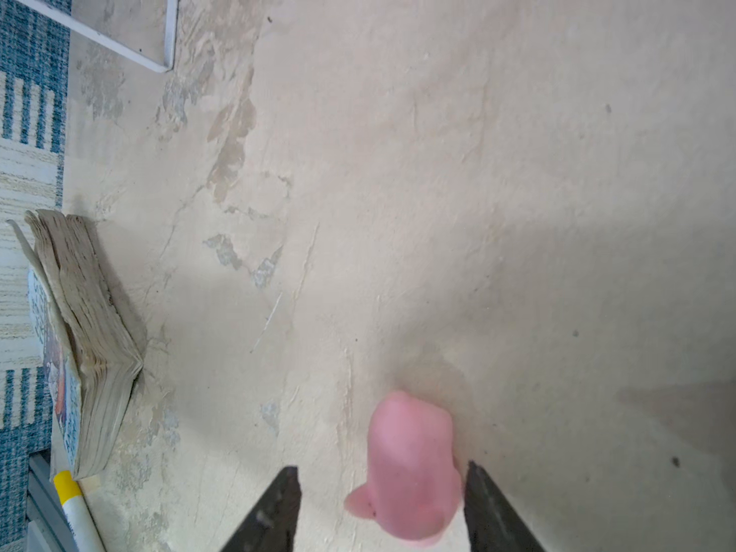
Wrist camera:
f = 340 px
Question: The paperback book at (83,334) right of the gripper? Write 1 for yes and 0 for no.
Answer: 0

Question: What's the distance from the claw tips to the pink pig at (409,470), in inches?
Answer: 0.6 in away.

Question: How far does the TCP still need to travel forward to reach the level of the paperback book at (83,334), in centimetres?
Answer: Still 15.1 cm.

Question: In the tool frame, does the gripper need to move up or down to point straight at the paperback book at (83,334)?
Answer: Move down.

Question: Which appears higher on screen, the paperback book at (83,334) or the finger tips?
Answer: In the frame, the paperback book at (83,334) appears higher than the finger tips.

